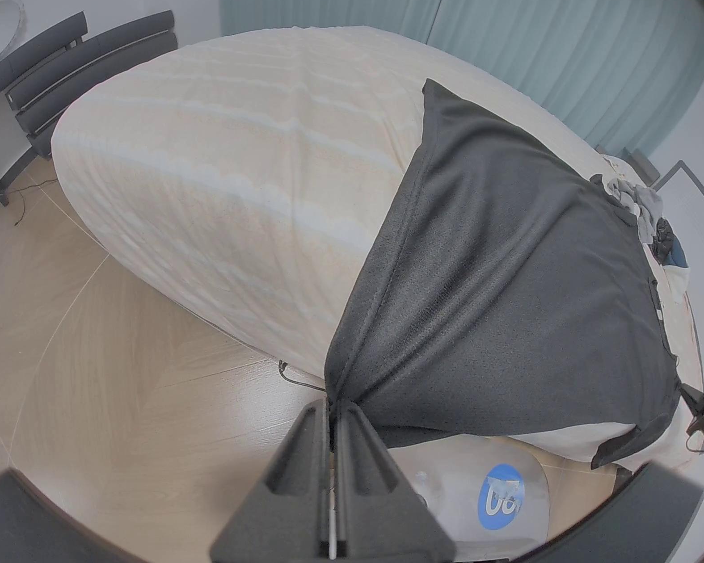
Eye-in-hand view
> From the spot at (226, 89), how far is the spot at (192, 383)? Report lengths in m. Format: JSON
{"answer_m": 0.528}
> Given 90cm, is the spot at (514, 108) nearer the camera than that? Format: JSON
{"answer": true}
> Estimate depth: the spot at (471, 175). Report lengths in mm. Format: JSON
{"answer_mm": 176}
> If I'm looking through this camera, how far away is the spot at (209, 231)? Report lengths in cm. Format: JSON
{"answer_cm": 15.5}
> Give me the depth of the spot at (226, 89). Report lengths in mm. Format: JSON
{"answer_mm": 186}
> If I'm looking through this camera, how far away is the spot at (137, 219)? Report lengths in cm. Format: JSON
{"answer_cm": 18.0}
